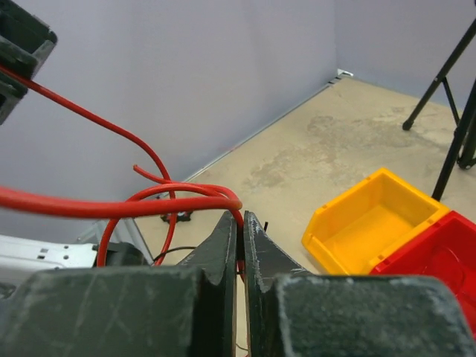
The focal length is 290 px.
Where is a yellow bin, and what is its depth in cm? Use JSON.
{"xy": [354, 232], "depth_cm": 49.9}
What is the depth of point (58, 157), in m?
0.599
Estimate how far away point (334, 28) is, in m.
0.831
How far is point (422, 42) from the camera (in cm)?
64.9
